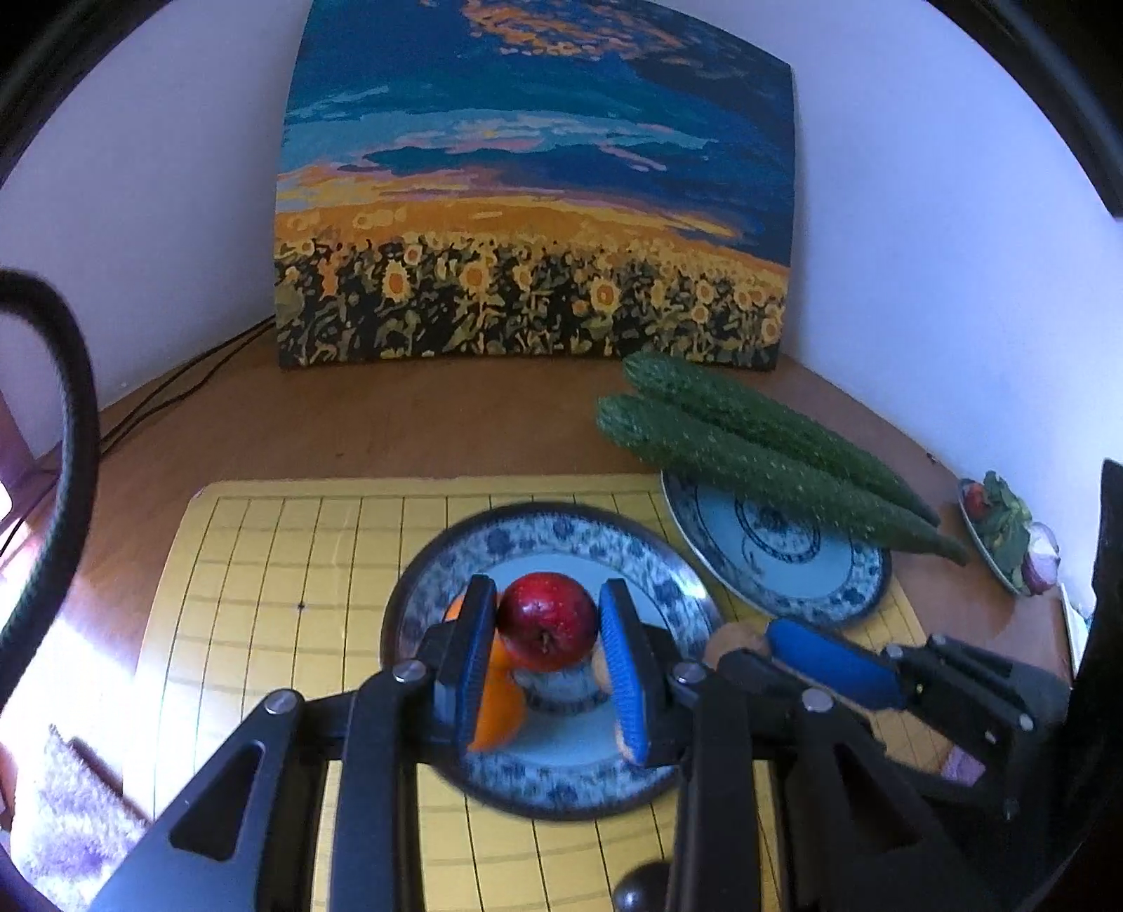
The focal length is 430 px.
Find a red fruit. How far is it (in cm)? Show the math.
Position in the image: (547, 621)
Endpoints: (503, 640), (592, 600)
Size in the image = √((592 − 503)² + (640 − 600)²) = 98 px
Physical size ≈ 2.8 cm
Distance from the camera = focal length × physical size ÷ size in the image = 430 × 2.8 ÷ 98 = 12.3 cm
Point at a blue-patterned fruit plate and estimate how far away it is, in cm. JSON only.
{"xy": [785, 568], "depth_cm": 21.8}
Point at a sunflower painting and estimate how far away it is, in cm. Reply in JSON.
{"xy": [500, 175], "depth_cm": 27.5}
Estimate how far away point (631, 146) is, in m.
0.281
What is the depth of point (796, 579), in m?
0.213
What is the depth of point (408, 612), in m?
0.167
